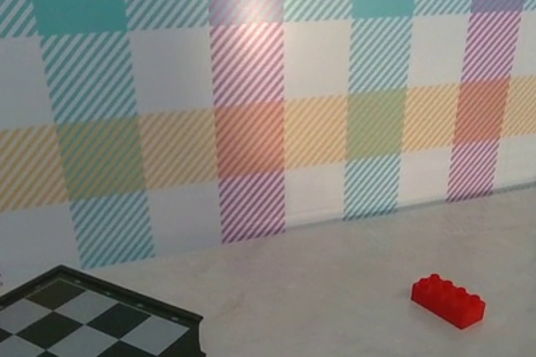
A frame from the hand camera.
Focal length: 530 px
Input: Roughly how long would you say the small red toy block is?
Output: 68 mm
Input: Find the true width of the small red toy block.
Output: 34 mm
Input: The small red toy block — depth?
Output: 510 mm
